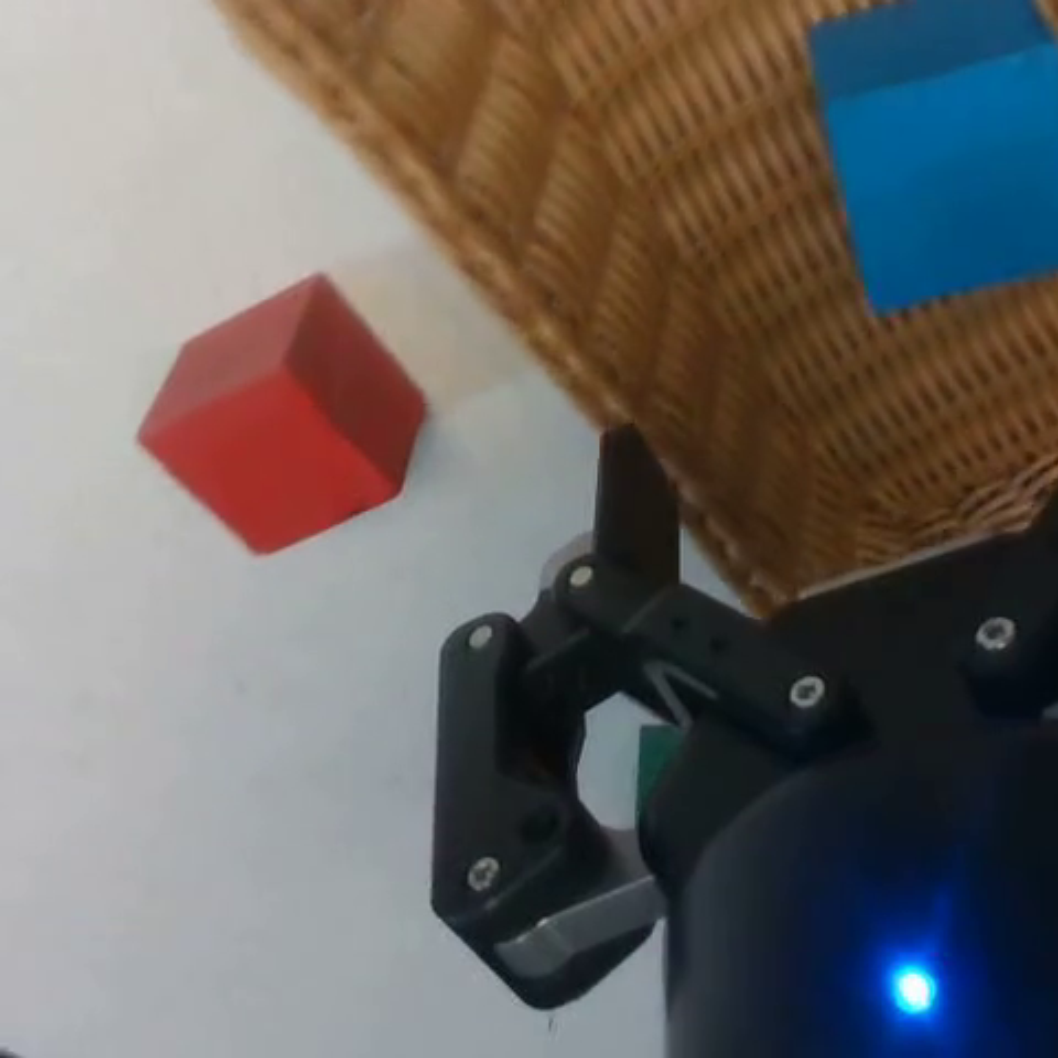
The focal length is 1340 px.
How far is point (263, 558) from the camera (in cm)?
44.7
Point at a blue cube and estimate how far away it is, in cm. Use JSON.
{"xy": [948, 93], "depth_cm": 26.0}
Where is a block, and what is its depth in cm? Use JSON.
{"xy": [287, 417], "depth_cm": 34.9}
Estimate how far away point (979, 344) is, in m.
0.37
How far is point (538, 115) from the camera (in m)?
0.32
